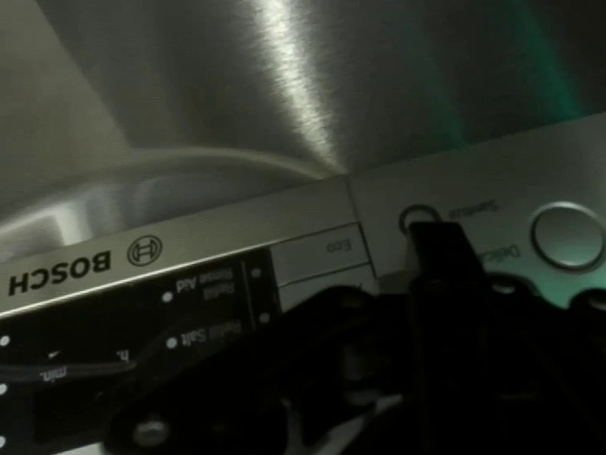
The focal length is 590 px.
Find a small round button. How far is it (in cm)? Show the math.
Position in the image: (566, 229)
Opposite edges: (531, 232), (605, 242)
Size in the image = sqrt((605 - 531)^2 + (242 - 232)^2) = 75 px
Actual size ≈ 2.1 cm
Depth = focal length * actual size / size in the image = 590 * 2.1 / 75 = 16.5 cm
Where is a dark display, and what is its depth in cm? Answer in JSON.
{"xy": [21, 381], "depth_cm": 17.6}
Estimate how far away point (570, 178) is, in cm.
18.9
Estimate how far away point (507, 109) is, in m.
0.23
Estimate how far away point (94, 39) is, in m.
0.30
